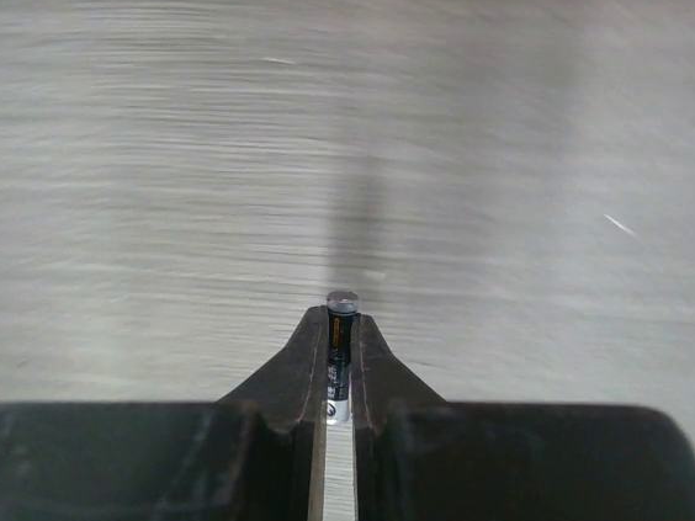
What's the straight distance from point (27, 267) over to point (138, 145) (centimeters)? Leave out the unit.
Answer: 8
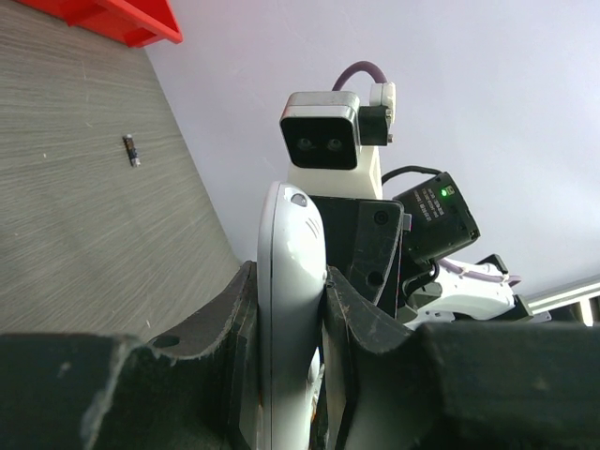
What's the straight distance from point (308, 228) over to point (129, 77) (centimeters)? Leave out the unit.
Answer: 56
